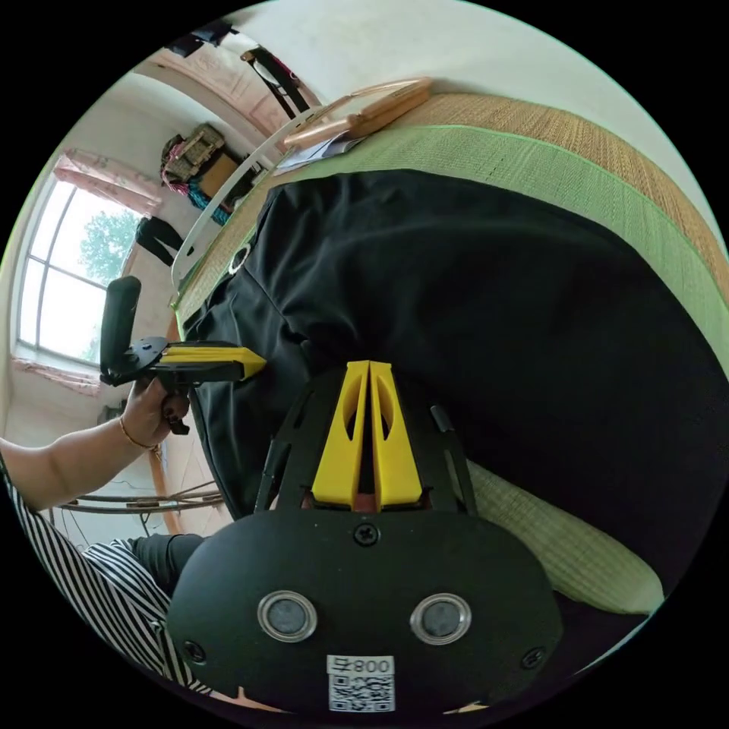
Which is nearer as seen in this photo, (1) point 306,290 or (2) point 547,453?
(2) point 547,453

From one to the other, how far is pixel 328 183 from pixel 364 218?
16.2 centimetres

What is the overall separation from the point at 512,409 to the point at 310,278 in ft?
0.862

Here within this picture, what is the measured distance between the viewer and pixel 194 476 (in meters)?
1.614

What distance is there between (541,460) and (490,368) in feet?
0.300

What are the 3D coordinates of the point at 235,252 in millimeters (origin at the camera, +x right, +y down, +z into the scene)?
(-368, -329, 474)

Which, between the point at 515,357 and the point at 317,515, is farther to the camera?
the point at 515,357

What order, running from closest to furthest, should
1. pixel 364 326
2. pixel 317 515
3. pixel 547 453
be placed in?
pixel 317 515 < pixel 547 453 < pixel 364 326

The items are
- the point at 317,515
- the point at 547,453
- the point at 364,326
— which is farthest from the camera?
the point at 364,326

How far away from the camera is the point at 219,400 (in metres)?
0.304

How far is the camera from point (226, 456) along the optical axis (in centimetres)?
27.0

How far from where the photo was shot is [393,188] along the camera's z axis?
0.808ft

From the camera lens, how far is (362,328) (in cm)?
21.0

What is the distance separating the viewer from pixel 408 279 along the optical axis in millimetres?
202

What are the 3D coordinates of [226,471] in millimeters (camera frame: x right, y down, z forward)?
(-215, 153, 263)

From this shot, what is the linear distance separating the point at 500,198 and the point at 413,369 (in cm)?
23.8

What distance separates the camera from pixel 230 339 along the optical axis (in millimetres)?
326

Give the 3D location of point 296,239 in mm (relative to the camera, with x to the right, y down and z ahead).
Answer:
(-117, -213, 299)

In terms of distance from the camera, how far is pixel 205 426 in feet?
1.080

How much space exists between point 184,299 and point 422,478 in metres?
0.952

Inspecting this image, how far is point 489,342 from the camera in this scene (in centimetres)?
16.5

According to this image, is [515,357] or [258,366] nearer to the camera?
[515,357]

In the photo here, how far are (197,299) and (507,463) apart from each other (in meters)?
0.824
